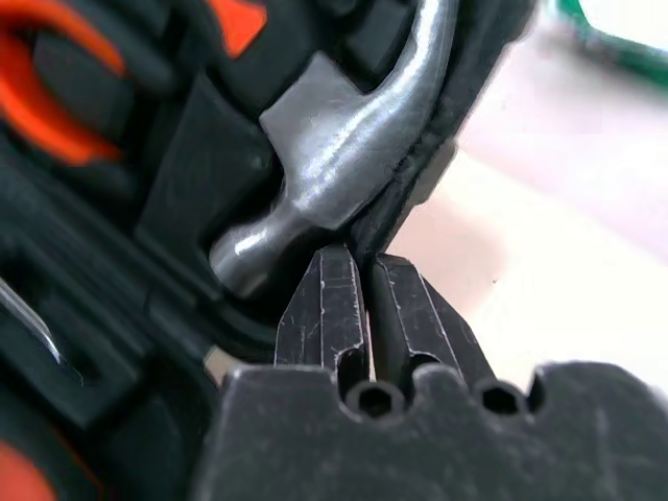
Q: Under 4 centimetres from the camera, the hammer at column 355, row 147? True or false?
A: false
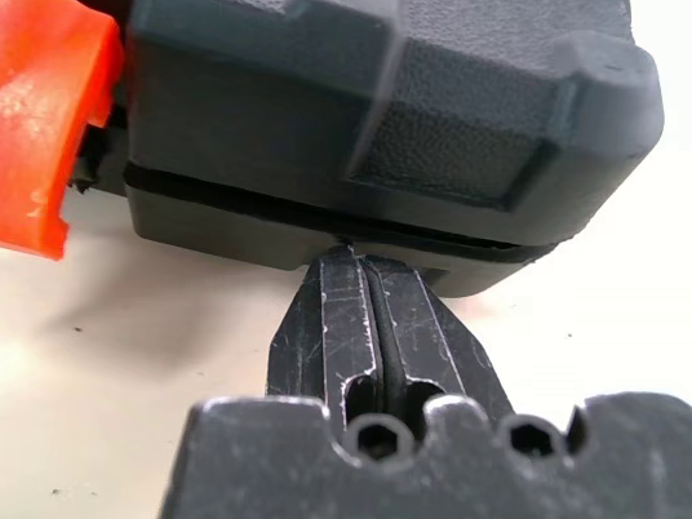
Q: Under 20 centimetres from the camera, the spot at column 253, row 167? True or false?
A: true
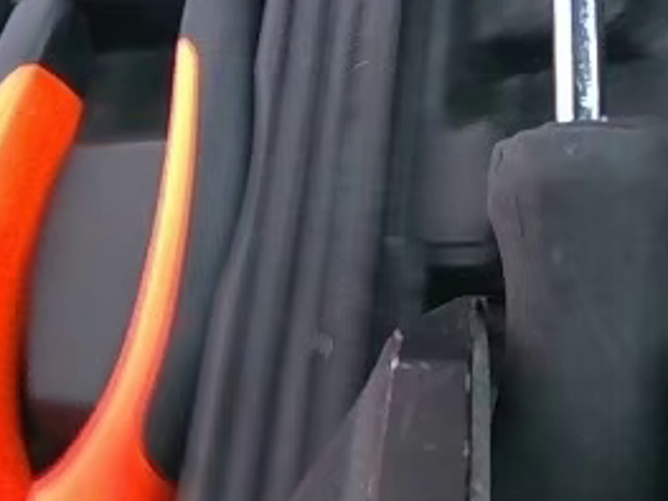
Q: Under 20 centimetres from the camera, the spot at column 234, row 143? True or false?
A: true
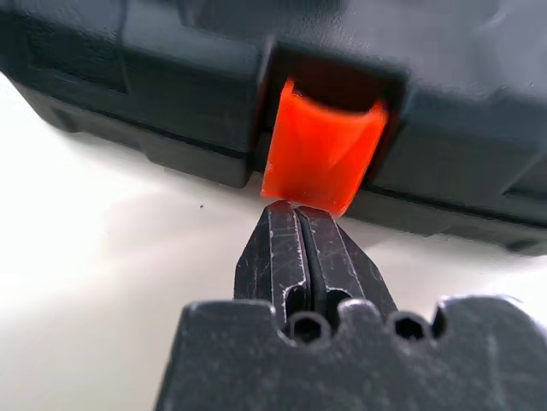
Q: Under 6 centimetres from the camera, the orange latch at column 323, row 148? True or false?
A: false
